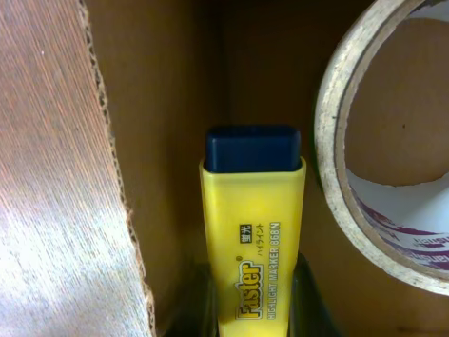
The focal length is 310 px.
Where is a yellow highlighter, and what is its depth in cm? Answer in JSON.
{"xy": [252, 166], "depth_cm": 7.1}
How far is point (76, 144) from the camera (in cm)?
17.4
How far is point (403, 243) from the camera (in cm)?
9.9
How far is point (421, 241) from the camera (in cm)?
10.2
